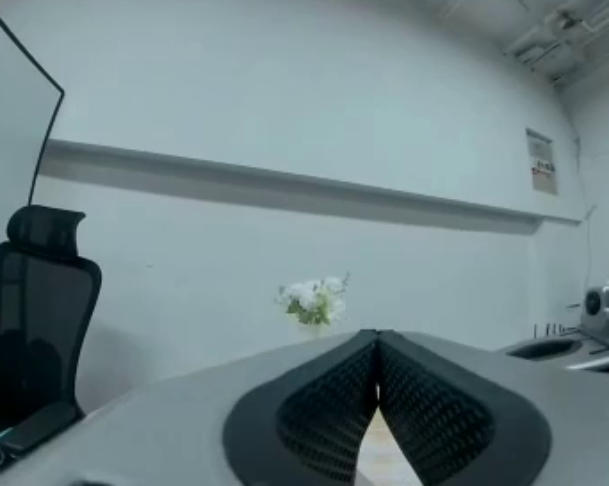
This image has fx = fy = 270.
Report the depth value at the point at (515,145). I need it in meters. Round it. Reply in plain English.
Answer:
It's about 1.5m away.
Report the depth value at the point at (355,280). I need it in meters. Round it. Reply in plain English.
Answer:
It's about 1.4m away.
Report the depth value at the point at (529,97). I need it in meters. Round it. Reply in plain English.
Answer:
It's about 1.6m away.
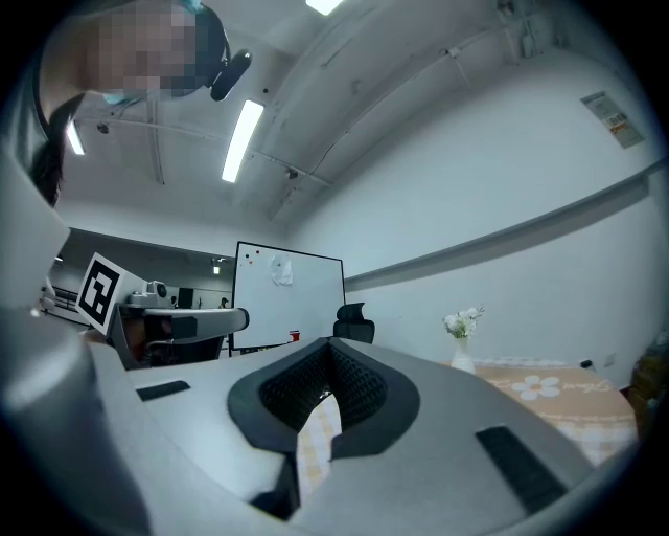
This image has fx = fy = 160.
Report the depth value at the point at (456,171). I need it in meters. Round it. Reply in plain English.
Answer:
It's about 1.0m away.
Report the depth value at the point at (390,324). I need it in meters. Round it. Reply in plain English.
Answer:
It's about 1.5m away.
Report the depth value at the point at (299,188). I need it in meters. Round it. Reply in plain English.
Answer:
It's about 2.5m away.
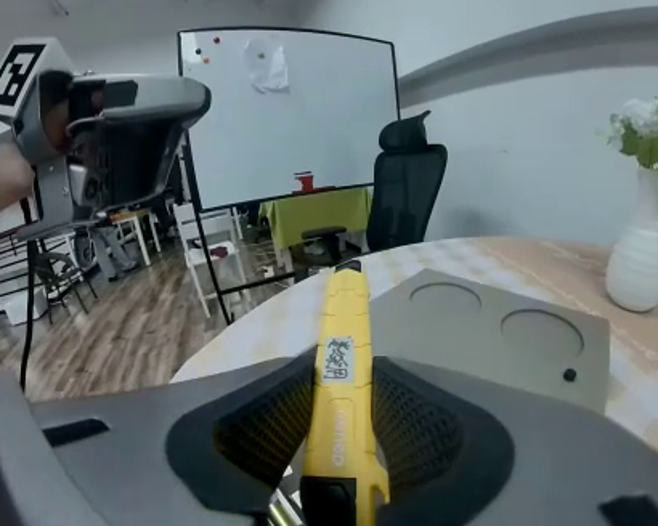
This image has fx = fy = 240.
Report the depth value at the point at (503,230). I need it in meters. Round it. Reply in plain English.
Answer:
It's about 1.1m away.
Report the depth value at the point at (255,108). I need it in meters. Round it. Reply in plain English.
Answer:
It's about 1.0m away.
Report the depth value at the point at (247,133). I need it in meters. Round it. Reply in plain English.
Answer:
It's about 1.0m away.
